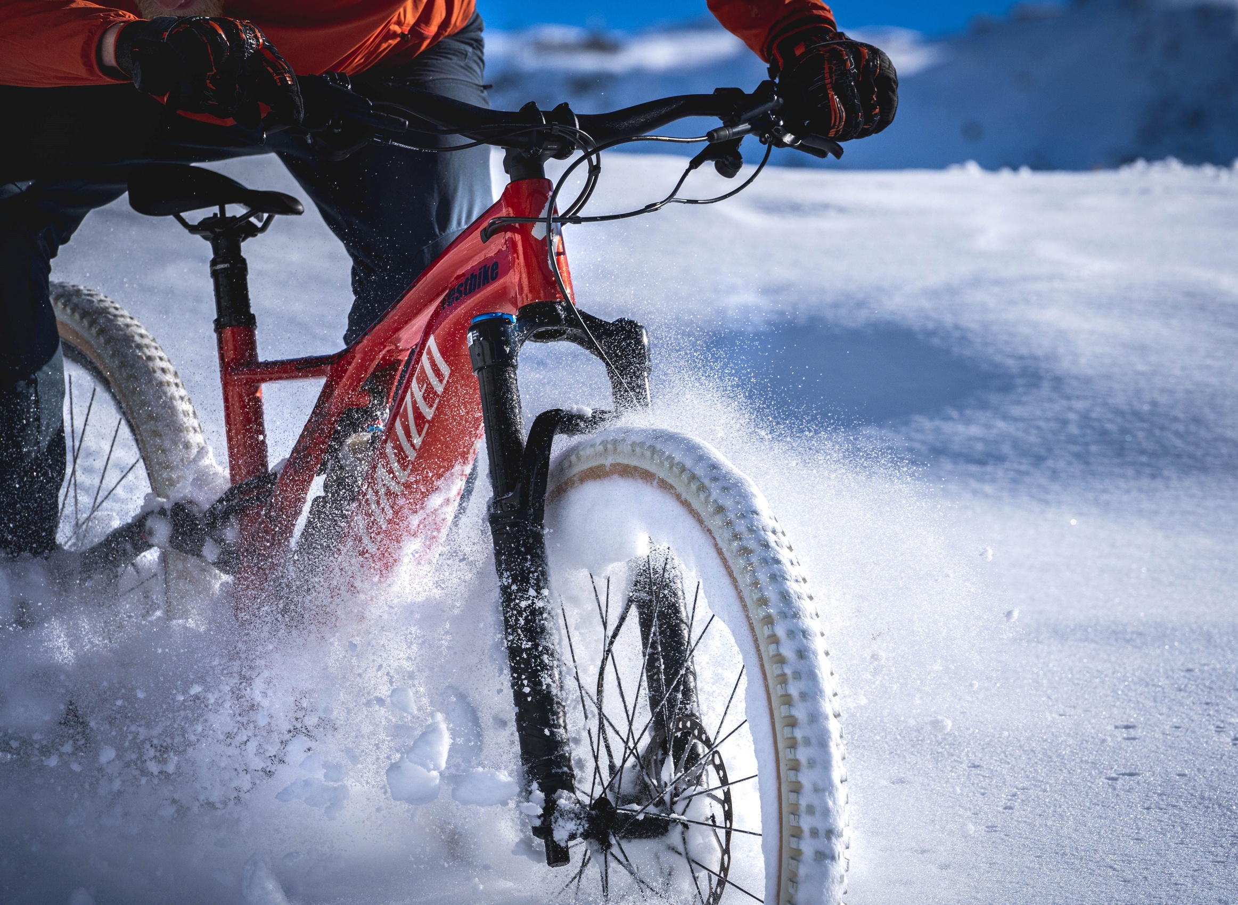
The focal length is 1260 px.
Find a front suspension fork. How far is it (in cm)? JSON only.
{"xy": [529, 520], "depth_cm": 141.1}
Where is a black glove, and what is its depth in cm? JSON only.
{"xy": [211, 68], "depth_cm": 124.1}
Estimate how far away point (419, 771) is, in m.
1.432
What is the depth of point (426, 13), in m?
1.902
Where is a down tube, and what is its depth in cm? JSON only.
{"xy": [420, 454], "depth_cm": 164.4}
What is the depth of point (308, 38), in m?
1.761
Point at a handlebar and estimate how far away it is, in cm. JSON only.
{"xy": [554, 122], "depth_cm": 130.6}
